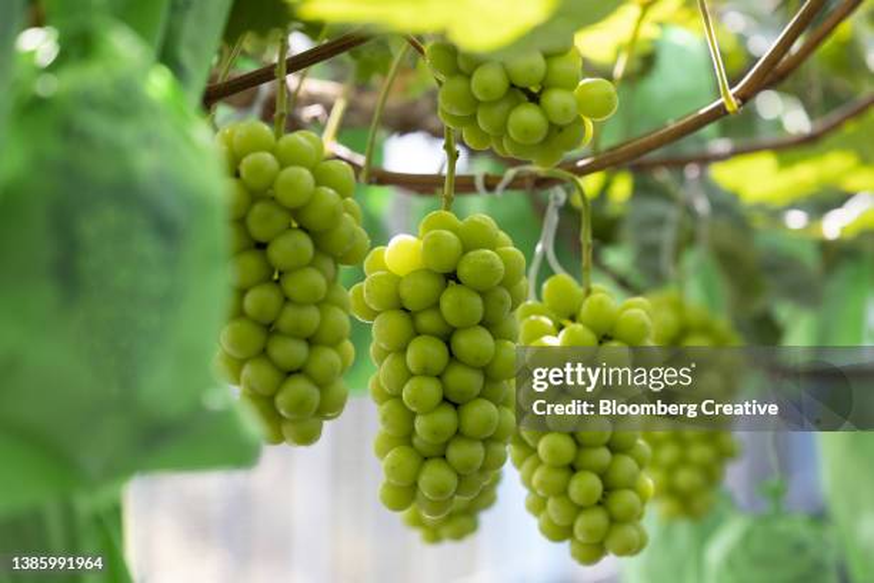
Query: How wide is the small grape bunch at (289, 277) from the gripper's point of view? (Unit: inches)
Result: approximately 3.3 in
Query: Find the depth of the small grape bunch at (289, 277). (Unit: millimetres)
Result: approximately 1130 mm
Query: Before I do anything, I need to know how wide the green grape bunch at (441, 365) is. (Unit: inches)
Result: approximately 3.7 in
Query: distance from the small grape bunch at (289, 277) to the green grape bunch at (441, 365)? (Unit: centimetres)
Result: approximately 12.7 cm
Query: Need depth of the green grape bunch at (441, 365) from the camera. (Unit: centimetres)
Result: approximately 119.1 cm
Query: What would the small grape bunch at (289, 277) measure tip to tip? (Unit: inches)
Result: approximately 7.6 in
